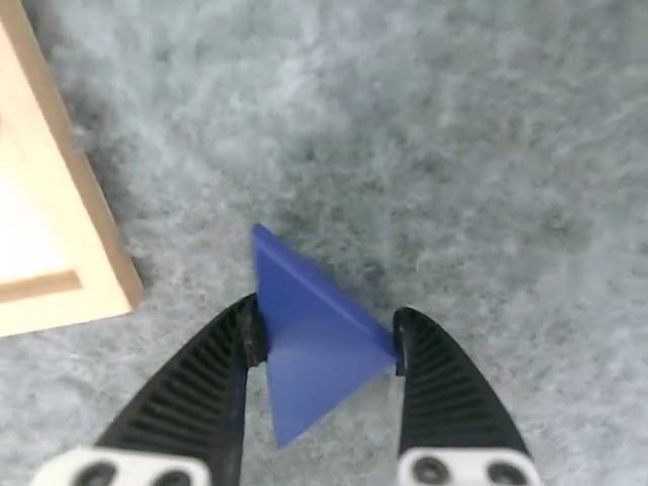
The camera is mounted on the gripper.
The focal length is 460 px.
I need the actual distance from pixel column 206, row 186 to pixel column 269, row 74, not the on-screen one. Around 32 mm.
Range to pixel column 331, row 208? Around 120 mm.
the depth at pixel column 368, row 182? Around 117 mm.
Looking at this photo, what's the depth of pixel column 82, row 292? Around 124 mm.
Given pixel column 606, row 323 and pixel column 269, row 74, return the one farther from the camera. Pixel column 606, row 323.
